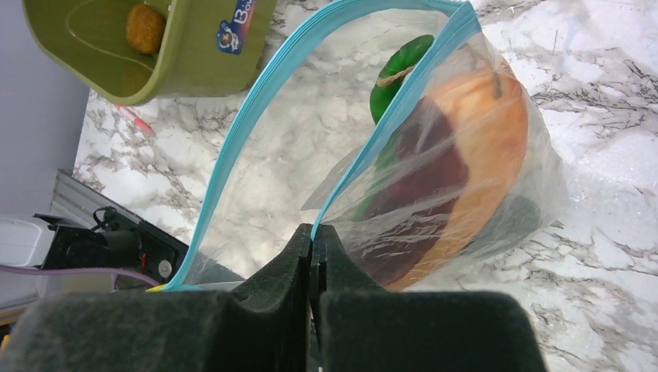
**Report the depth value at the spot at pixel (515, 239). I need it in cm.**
30.8cm

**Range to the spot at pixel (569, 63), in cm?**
30.9cm

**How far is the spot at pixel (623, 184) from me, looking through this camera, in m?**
0.290m

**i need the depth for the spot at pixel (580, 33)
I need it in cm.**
30.6cm

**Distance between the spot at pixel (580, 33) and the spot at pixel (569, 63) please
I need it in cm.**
2.8cm

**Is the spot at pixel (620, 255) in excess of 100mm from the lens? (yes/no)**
yes

